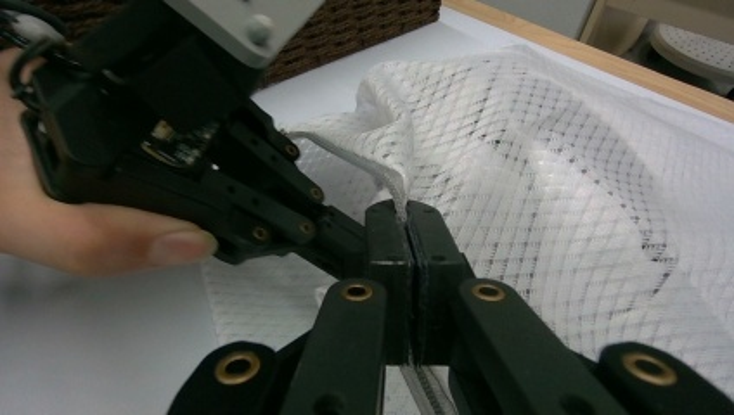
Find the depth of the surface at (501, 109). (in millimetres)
I'd say 195 mm.
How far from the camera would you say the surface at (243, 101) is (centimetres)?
About 8.6 cm from the camera.
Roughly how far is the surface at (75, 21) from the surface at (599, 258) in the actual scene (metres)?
0.304 m
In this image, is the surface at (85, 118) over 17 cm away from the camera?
No.
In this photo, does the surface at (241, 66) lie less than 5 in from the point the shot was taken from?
Yes.
